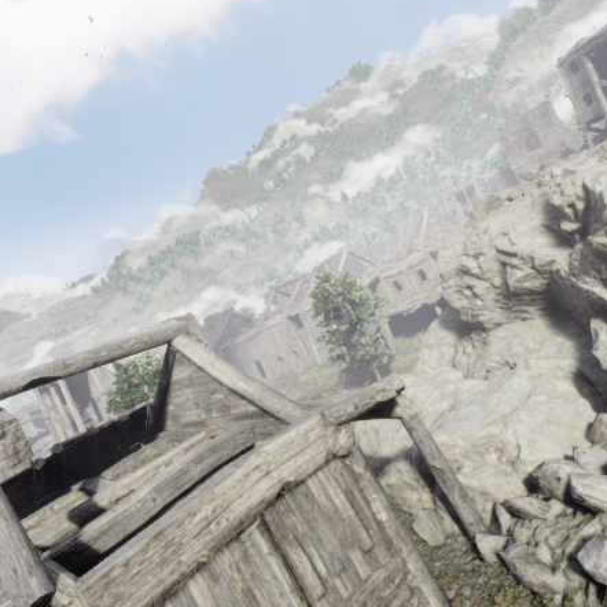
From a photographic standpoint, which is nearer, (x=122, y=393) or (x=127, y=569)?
(x=127, y=569)

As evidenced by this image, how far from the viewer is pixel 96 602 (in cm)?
565

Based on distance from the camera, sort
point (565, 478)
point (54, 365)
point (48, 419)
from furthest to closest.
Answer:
point (48, 419) > point (54, 365) > point (565, 478)

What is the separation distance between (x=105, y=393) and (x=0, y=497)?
27.4 m

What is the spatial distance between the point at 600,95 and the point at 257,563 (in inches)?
1588

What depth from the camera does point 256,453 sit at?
292 inches

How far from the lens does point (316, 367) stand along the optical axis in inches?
1580

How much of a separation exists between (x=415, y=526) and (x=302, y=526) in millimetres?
5172

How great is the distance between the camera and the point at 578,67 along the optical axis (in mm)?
34939

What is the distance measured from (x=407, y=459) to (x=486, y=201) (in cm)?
1027

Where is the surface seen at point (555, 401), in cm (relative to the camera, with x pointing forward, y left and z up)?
(1166, -688, -266)

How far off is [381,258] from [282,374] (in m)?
15.6

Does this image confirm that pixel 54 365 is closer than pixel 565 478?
No

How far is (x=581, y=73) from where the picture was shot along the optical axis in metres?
33.1

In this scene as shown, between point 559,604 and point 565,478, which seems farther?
point 565,478

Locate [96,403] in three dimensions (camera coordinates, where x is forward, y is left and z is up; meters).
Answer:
(34.47, 15.46, -7.44)

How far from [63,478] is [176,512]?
806 cm

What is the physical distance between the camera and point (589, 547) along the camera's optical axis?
7255 millimetres

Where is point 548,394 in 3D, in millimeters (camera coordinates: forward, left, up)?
(11937, -6854, -2533)

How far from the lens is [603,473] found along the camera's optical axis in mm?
8801

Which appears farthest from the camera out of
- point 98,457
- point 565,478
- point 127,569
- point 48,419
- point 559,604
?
point 48,419

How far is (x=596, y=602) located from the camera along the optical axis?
7.17m

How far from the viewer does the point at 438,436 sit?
478 inches
